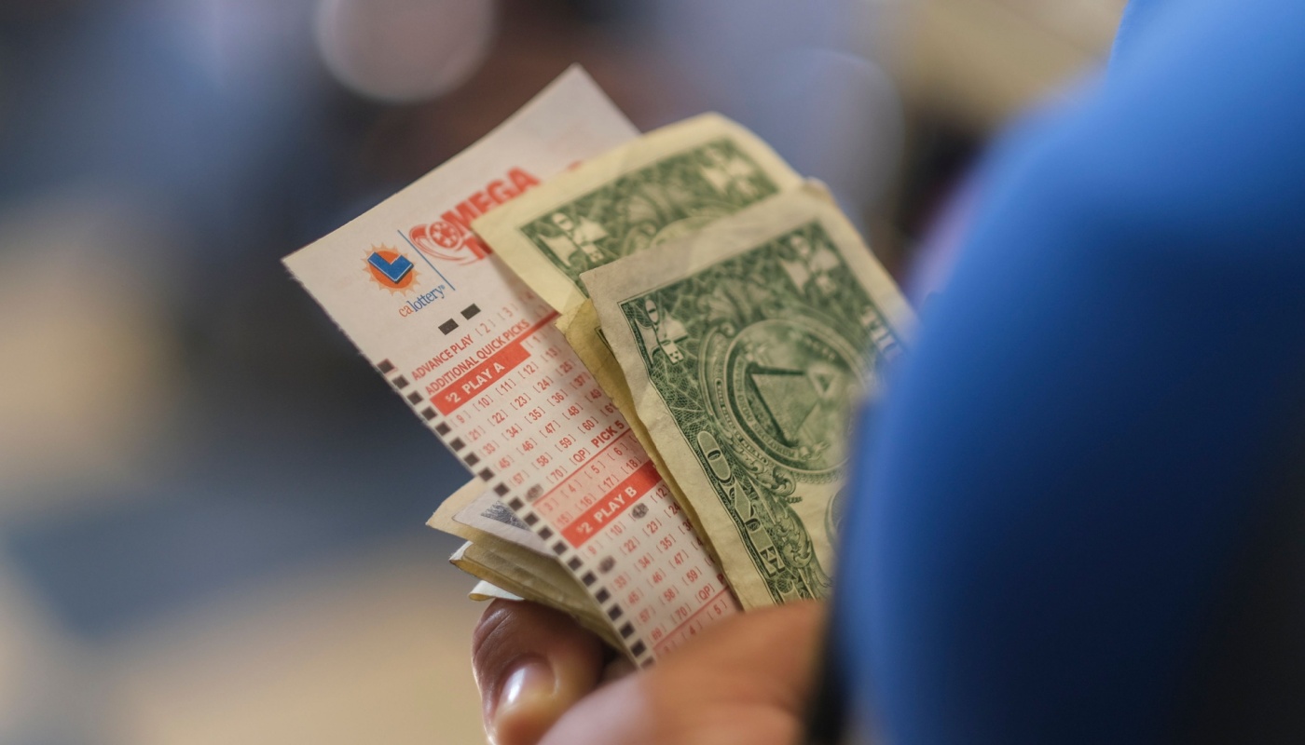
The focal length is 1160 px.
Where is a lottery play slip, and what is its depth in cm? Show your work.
Location: (519, 371)
Edge pixels: (426, 178), (661, 653)
Apparent span = √((661 − 426)² + (653 − 178)²) = 530 px
True span ≈ 9.3 cm
Depth = focal length × true span / apparent span = 1160 × 9.3 / 530 = 20.4 cm
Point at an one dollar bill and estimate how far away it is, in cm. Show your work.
Location: (756, 376)
Edge pixels: (748, 211), (767, 602)
Apparent span = √((767 − 748)² + (602 − 211)²) = 391 px
True span ≈ 7.4 cm
Depth = focal length × true span / apparent span = 1160 × 7.4 / 391 = 22.0 cm
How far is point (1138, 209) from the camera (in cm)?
10.6
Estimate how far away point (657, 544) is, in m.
0.199
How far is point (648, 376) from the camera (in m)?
0.209
